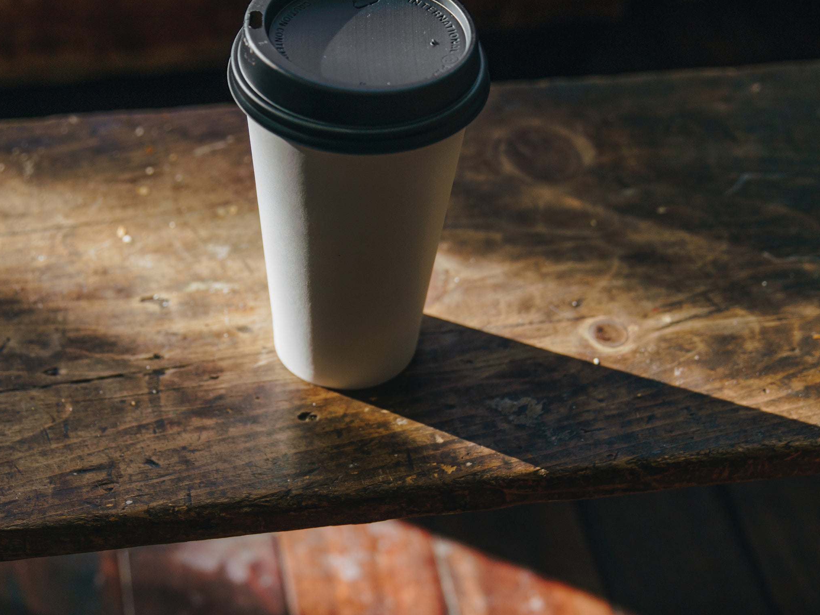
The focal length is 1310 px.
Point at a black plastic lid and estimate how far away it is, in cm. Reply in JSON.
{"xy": [357, 61], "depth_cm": 46.4}
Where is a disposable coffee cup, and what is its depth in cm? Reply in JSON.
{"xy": [354, 157], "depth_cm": 46.2}
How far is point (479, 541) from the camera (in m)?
0.88
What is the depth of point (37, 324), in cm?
61.0
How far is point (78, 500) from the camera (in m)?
0.55
